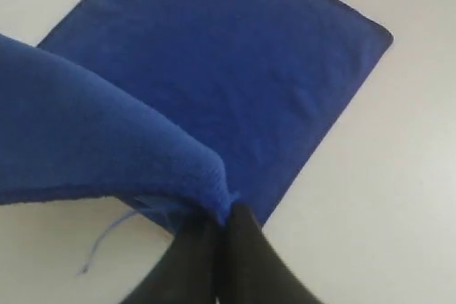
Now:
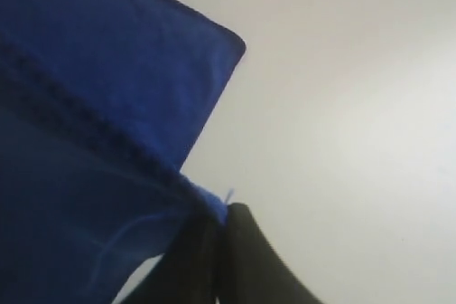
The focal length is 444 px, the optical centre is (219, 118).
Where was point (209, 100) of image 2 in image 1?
[357, 79]
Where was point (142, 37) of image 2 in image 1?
[307, 26]
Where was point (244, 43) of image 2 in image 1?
[391, 35]
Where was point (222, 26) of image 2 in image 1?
[373, 21]
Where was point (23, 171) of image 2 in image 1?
[217, 113]
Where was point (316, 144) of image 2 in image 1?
[450, 125]
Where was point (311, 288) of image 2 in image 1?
[435, 242]
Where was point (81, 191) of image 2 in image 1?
[256, 133]
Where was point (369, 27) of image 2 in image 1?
out of view
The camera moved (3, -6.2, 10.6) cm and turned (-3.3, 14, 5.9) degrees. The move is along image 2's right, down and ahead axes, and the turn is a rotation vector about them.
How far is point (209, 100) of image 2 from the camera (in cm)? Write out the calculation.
In image 1: (357, 79)
Lens distortion: small
Without the rotation = (357, 79) rotated by (3.3, -14, -5.9) degrees = (239, 47)
Shift in y = 47 − 100 = -53 px
Pixels from centre = 47 − 118 = -71 px
Depth = (focal length × move down − pixels from centre × move ahead) / shift = (444 × (-6.2) − (-71) × 10.6) / (-53) = (-2752.8 − (-752.6)) / (-53) = -2000.2 / (-53) = 37.7 cm
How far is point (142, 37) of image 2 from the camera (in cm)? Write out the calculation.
In image 1: (307, 26)
Lens distortion: small
Without the rotation = (307, 26) rotated by (3.3, -14, -5.9) degrees = (187, -2)
Shift in x = 187 − 142 = 45 px
Pixels from centre = 187 − 219 = -32 px
Depth = (focal length × move right − pixels from centre × move ahead) / shift = (444 × 3 − (-32) × 10.6) / 45 = (1332 − (-339.2)) / 45 = 1671.2 / 45 = 37.1 cm
